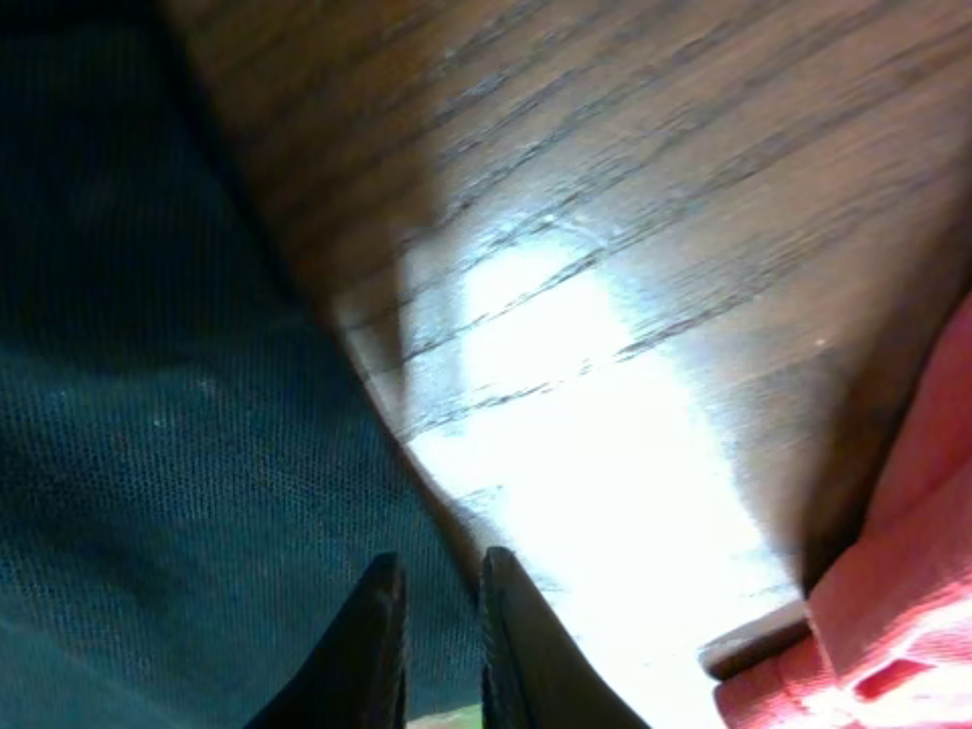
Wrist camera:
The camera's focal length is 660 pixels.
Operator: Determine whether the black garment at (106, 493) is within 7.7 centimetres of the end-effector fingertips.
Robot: Yes
